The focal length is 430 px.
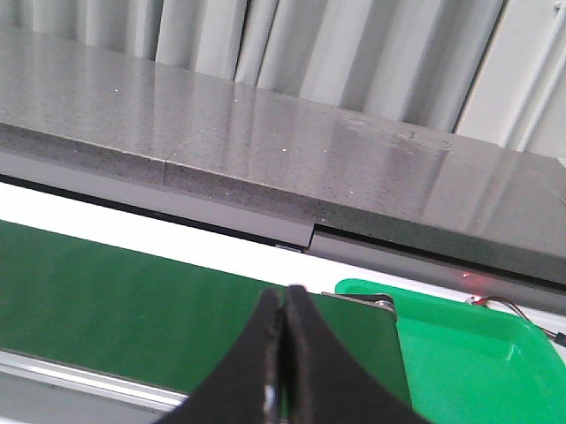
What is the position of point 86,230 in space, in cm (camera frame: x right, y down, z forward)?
(-25.5, 3.9, 57.7)

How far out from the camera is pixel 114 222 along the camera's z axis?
1.993ft

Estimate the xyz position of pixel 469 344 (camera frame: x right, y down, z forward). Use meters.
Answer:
(0.230, 0.174, 0.534)

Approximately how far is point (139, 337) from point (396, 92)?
965mm

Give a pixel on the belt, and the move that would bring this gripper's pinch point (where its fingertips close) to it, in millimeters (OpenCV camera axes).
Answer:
[133,299], offset (-131, 54, 266)

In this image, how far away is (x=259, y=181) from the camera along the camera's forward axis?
0.607 meters

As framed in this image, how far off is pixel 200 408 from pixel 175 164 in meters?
0.559

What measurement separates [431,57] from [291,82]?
1.165ft

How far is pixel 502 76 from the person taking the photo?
107.6 cm

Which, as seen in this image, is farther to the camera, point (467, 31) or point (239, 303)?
point (467, 31)

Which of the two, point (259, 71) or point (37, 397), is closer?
point (37, 397)

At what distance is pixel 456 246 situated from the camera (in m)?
0.599

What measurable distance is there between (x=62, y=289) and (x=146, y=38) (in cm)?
91.9

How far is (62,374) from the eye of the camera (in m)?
0.312

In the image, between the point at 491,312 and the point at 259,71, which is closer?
the point at 491,312

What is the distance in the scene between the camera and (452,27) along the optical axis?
106.4 centimetres

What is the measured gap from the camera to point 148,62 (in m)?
1.126

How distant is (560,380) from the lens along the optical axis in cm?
46.9

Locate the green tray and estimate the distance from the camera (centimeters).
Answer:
(478, 353), 52.5 centimeters
